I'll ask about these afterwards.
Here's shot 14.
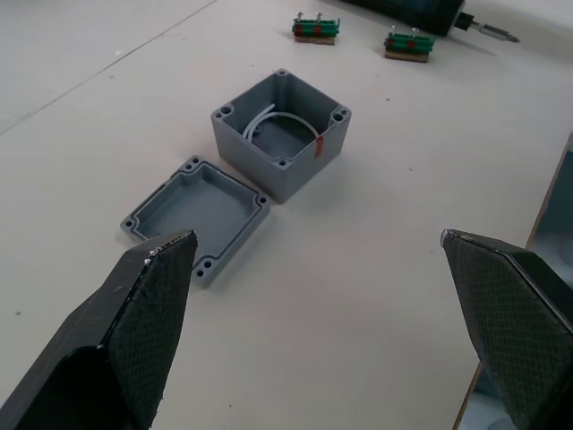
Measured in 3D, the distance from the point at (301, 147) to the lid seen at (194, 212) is 10.1 centimetres.
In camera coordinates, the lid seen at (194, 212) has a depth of 25.9 centimetres.
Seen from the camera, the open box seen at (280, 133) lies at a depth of 29.8 centimetres.
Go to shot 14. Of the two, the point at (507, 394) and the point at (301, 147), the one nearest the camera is the point at (507, 394).
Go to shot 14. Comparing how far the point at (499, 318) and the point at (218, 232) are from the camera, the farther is the point at (218, 232).
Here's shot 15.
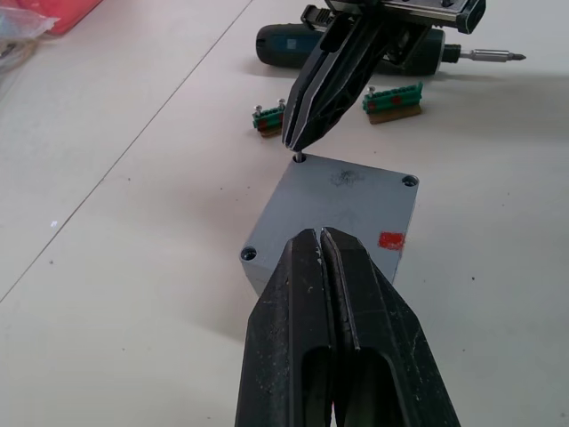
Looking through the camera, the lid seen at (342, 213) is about 17.4 centimetres away.
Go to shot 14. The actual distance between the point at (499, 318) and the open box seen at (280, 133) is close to 24.5 centimetres.
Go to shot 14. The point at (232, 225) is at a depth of 25.4 centimetres.
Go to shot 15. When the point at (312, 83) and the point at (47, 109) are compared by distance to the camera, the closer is the point at (312, 83).
